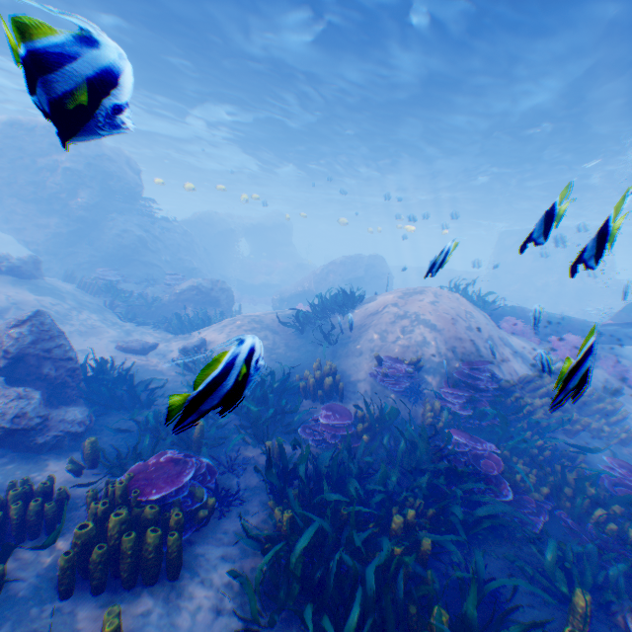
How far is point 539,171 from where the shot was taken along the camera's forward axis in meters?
22.0

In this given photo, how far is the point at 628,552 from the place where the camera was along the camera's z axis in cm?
478

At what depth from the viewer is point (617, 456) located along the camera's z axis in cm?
772

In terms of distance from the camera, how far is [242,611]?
11.6ft

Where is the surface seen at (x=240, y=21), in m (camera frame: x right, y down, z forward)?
(-2.85, -11.11, 11.91)

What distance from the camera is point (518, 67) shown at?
40.6 feet

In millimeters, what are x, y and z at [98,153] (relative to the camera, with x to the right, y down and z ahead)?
(-12177, -9084, 17672)

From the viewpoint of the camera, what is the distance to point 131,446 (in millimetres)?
6184

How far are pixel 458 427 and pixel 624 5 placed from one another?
1321 centimetres

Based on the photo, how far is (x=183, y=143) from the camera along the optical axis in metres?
26.0

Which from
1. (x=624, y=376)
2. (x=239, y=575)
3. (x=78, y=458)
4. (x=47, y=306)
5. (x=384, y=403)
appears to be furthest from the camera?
(x=624, y=376)

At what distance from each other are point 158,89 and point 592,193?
31530 millimetres

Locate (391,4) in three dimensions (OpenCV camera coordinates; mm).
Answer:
(2465, -10167, 10312)

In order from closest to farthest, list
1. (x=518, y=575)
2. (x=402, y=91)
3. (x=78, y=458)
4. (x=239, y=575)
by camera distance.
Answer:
(x=239, y=575), (x=518, y=575), (x=78, y=458), (x=402, y=91)

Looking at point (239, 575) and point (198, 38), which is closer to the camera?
point (239, 575)

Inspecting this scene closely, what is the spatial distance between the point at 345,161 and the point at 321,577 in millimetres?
26392

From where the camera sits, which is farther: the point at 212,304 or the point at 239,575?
the point at 212,304

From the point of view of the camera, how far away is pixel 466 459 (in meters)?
6.06

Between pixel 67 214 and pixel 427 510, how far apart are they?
2156 cm

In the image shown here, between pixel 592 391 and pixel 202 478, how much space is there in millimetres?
11082

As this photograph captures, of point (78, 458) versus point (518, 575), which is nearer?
point (518, 575)

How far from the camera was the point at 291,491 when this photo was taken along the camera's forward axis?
16.0ft

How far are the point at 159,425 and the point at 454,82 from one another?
17181mm
